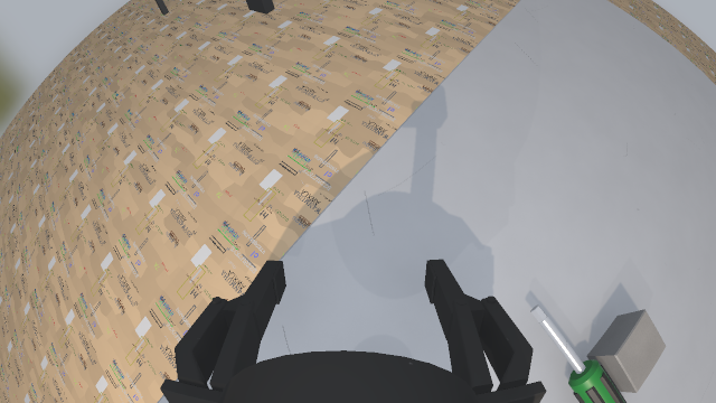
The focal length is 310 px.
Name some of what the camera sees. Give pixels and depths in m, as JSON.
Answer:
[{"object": "screwdriver", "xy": [585, 373], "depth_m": 0.130}, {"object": "block", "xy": [629, 349], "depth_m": 0.120}]

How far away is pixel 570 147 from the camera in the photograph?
0.22m

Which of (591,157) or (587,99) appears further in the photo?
(587,99)

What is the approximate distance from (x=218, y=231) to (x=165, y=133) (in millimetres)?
664

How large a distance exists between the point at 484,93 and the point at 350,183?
6.02 inches

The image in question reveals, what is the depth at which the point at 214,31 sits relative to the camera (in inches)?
63.67

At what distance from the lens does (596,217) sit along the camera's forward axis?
19.3 cm

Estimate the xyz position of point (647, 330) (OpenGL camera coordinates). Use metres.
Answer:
(0.189, -0.085, -0.122)

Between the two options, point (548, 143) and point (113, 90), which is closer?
point (548, 143)

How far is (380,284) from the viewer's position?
19.0 centimetres

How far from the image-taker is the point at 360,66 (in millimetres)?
1305

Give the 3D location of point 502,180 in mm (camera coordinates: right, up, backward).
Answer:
(110, 16, -214)

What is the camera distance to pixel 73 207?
113.2 cm

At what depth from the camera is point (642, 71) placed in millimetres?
269

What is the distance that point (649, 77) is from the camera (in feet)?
0.86

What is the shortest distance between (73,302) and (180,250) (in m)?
0.71

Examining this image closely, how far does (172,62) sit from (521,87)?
198.7 cm

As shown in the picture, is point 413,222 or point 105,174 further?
point 105,174
